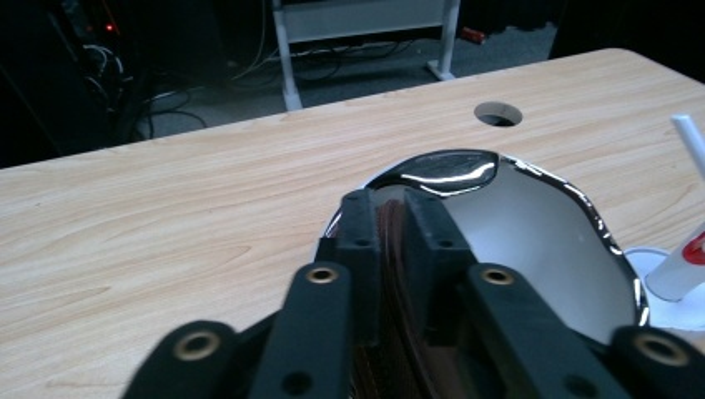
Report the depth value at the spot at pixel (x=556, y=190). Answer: 6.3in
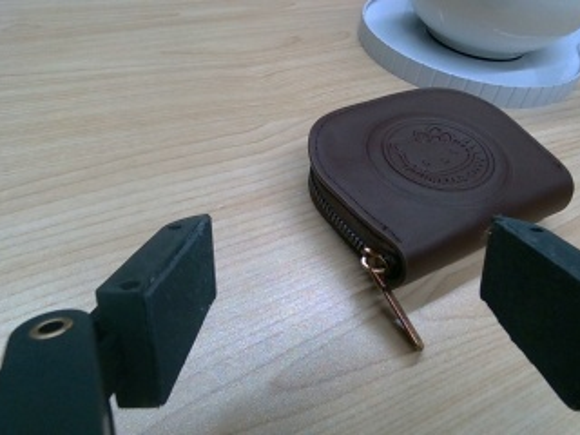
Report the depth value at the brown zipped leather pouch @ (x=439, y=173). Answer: 6.3in
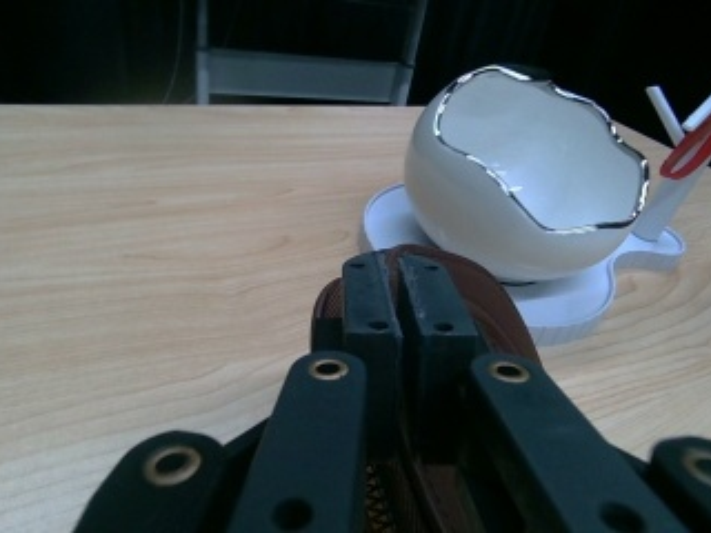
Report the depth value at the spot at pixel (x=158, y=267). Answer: 10.5in
